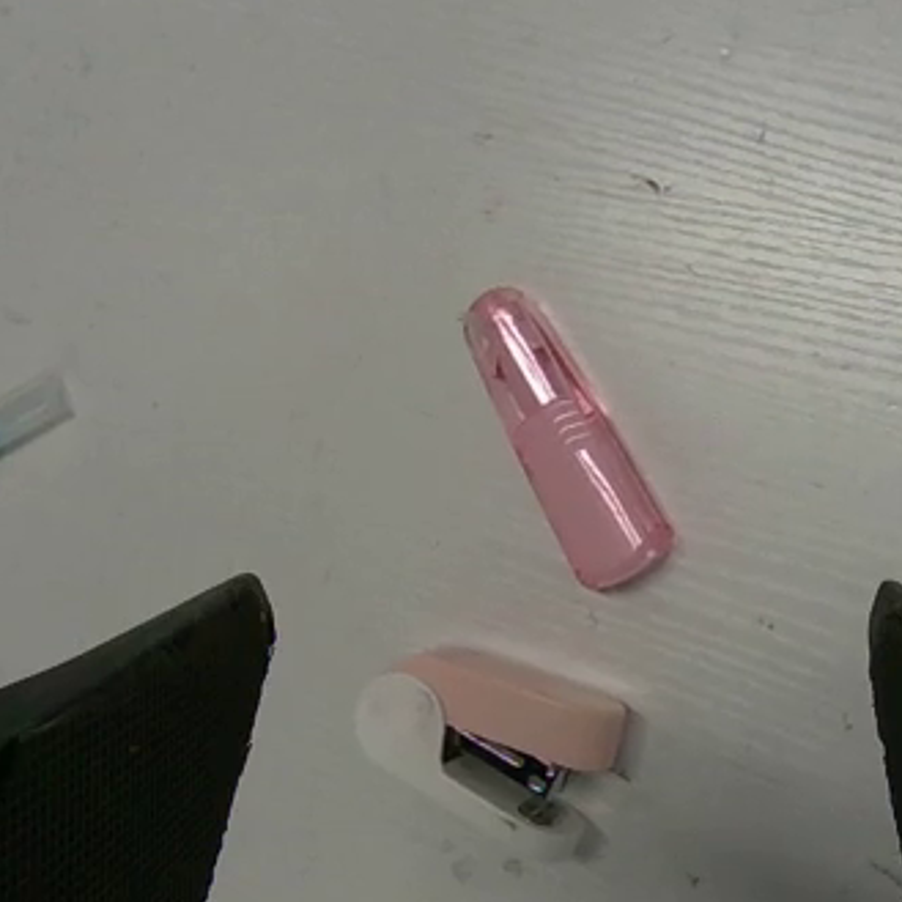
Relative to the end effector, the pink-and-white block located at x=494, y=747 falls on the left.
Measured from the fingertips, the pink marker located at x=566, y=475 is thirteen centimetres away.
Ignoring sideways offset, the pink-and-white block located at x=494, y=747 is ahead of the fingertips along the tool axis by four centimetres.
